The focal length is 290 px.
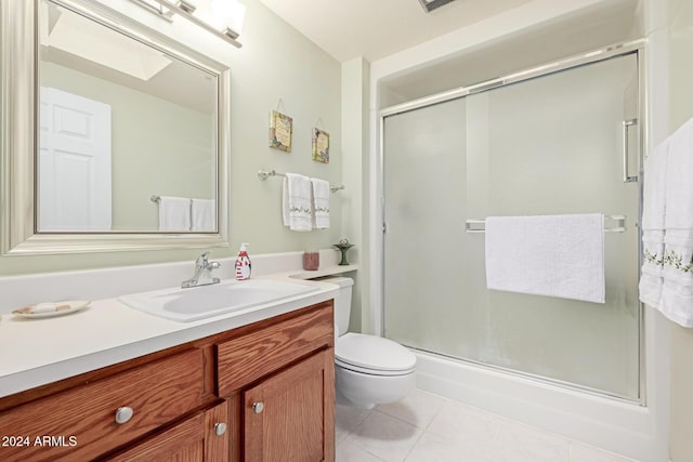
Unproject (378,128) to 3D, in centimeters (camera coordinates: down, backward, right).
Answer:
(-75, -209, 23)

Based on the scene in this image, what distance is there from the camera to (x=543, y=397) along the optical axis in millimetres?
1506

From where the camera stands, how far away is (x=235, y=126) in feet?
4.59

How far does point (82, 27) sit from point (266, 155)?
79 cm

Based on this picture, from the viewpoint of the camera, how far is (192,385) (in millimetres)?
702

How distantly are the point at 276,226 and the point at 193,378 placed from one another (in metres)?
0.98

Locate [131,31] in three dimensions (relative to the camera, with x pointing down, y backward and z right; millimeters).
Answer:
(-743, -1068, -802)

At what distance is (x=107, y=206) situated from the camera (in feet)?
3.30

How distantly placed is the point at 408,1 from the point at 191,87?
3.94 ft

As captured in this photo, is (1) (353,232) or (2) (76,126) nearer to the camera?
(2) (76,126)

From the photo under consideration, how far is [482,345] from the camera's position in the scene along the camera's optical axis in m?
1.78

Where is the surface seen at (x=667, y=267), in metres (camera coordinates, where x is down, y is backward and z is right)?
(0.13, -1.00, 1.12)

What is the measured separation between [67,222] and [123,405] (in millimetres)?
679

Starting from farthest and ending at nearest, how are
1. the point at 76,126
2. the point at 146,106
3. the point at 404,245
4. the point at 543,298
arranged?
1. the point at 404,245
2. the point at 543,298
3. the point at 146,106
4. the point at 76,126

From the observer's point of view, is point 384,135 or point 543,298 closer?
point 543,298

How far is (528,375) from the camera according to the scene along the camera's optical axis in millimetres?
1600

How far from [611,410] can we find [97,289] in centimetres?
221

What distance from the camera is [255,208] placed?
58.6 inches

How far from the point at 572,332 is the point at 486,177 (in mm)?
1002

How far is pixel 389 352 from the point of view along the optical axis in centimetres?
149

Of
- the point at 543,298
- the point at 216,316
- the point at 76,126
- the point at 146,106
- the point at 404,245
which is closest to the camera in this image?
the point at 216,316

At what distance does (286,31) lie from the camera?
5.49 feet

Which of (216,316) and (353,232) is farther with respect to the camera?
(353,232)
